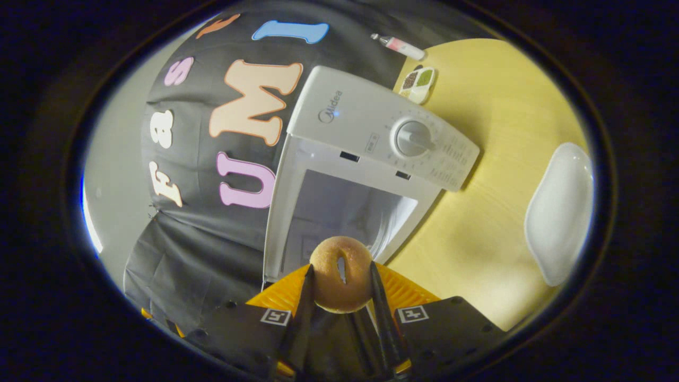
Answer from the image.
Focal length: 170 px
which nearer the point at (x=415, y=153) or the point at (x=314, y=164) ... point at (x=415, y=153)
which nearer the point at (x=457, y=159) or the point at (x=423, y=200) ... point at (x=457, y=159)
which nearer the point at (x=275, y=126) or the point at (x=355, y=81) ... point at (x=355, y=81)
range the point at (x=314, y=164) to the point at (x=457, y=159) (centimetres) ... 18.3
